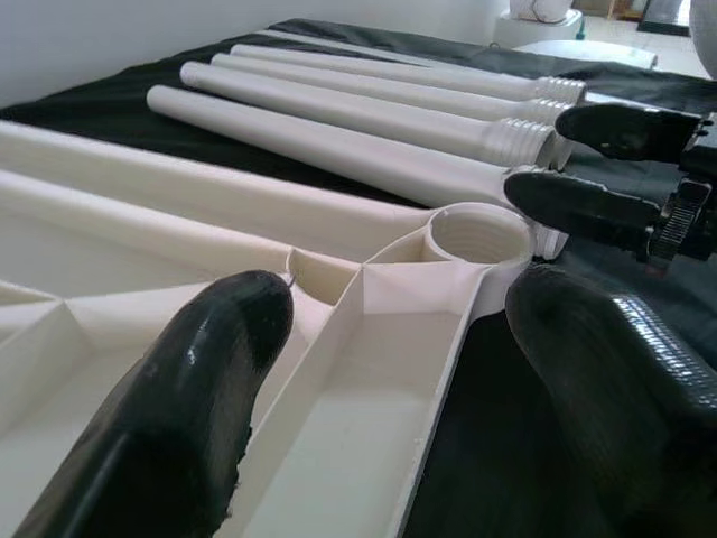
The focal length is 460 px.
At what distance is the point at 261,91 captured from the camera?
436mm

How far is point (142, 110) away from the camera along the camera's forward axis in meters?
0.451

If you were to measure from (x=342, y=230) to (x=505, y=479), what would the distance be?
153 millimetres

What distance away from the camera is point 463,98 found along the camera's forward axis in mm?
392

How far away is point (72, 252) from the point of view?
0.863ft

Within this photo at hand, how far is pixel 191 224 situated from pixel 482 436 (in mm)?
183

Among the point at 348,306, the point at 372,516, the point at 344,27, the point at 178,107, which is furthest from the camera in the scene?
the point at 344,27

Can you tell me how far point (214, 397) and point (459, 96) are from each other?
1.269 feet

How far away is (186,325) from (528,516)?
15.0 centimetres

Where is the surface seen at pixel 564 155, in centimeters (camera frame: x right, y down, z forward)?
(15.4, -8.6, 34.5)

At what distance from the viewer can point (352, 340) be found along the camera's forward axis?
20.6 centimetres

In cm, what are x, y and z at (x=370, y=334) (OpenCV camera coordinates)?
(0.4, 3.1, 20.8)

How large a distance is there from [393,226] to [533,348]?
0.555 ft

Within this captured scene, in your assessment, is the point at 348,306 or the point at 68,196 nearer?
the point at 348,306

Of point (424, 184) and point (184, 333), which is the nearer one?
point (184, 333)

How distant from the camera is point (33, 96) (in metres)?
0.499

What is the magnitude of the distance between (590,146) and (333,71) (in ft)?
0.957

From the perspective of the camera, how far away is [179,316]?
2.83 inches

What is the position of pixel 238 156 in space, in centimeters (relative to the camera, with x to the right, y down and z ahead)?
(-10.3, -9.2, 37.8)

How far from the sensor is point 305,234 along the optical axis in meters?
0.273

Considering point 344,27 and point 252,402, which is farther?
point 344,27

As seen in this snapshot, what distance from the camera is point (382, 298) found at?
218 millimetres

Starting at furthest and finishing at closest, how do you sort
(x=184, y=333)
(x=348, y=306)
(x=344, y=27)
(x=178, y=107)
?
(x=344, y=27)
(x=178, y=107)
(x=348, y=306)
(x=184, y=333)
